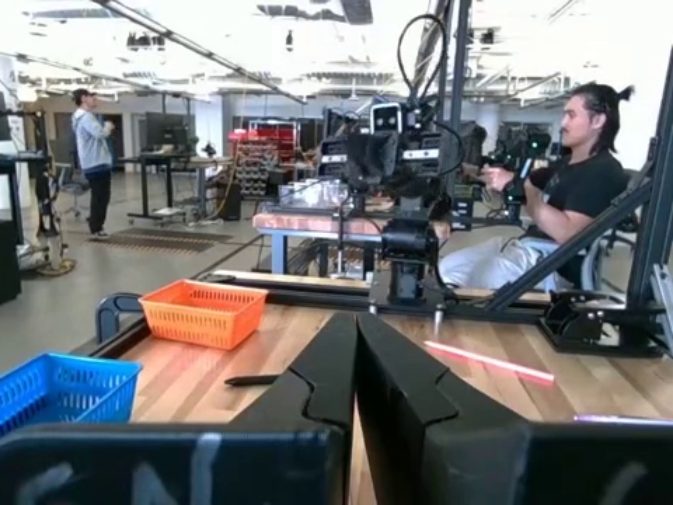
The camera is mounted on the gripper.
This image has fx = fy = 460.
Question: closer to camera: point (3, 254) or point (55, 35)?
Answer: point (3, 254)

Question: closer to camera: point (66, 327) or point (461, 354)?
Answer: point (461, 354)

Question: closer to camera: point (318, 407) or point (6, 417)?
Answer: point (318, 407)

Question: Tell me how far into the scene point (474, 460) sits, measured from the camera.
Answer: 4.6 cm

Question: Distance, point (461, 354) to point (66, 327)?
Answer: 270.3 cm

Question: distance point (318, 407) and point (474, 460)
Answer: 2.2 cm

